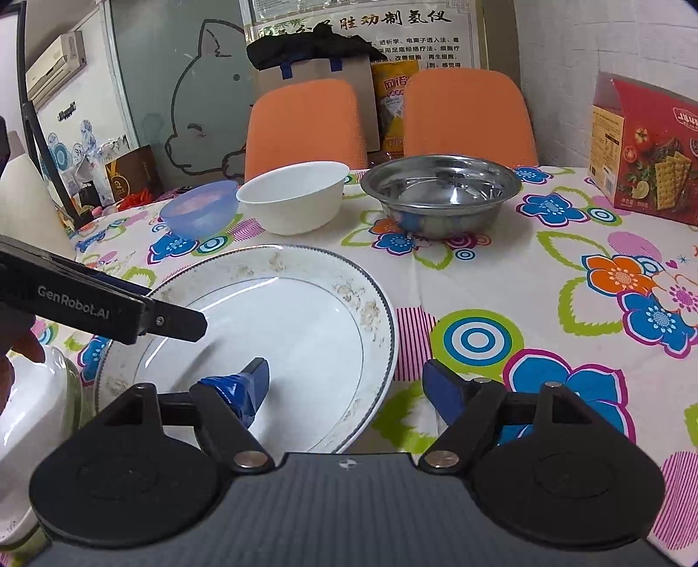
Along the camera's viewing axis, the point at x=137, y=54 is 43.3 in out.
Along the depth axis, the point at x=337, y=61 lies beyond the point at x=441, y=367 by 32.4 in.
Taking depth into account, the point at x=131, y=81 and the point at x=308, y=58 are 43.6 in apart.
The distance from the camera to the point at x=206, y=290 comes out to 7.9 in.
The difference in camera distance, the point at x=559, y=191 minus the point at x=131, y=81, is -34.3 in.
